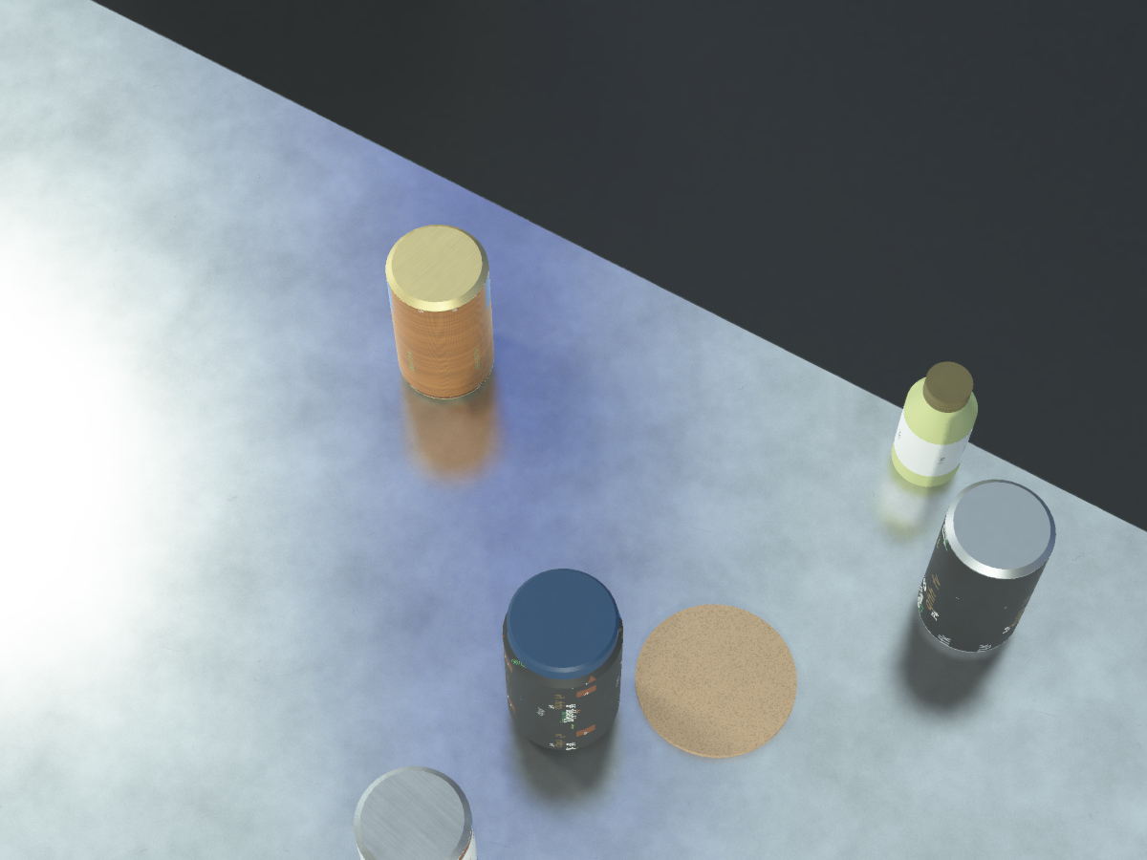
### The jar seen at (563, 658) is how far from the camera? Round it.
1.2 meters.

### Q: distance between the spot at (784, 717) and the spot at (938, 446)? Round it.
0.2 meters.

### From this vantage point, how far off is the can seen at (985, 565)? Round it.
1.2 meters.

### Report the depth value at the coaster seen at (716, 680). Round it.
1.3 meters.

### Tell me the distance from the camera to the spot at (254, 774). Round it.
1.3 meters.

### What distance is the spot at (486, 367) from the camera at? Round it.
1.4 meters.

